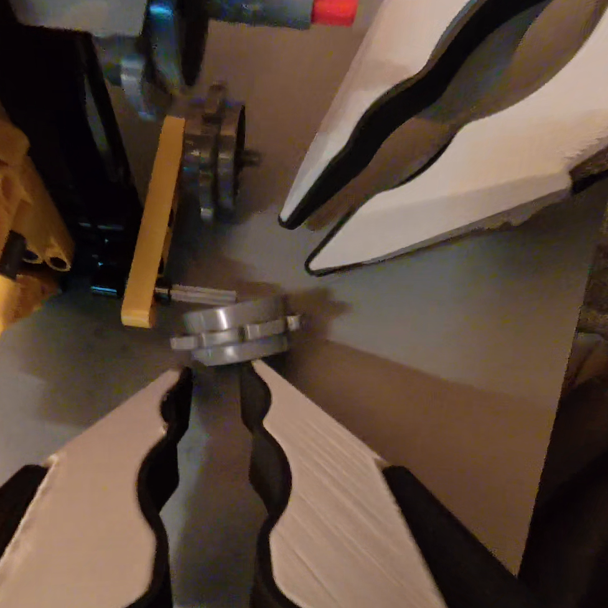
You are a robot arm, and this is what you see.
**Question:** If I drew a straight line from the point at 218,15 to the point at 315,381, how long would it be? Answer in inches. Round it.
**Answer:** 4 inches.

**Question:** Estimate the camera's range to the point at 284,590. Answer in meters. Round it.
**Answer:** 0.06 meters.

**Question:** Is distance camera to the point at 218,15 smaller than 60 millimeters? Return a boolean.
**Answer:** False

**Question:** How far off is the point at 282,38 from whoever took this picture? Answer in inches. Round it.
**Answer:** 9 inches.

